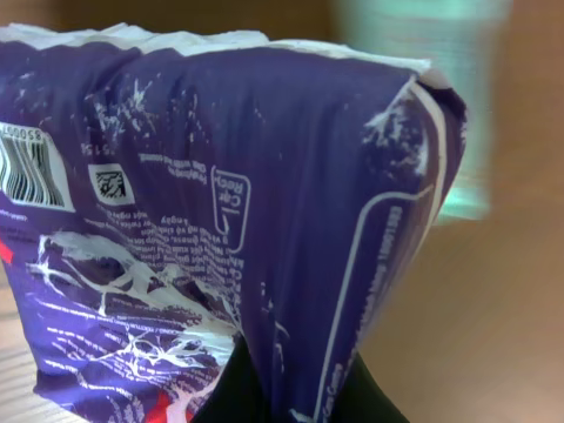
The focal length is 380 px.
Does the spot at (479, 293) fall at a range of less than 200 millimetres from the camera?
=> No
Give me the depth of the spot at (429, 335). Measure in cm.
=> About 25.9 centimetres
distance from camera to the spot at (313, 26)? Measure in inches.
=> About 7.6 inches
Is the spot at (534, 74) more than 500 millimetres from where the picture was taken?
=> No
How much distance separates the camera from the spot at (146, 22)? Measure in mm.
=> About 168 millimetres
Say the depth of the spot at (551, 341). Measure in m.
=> About 0.306 metres
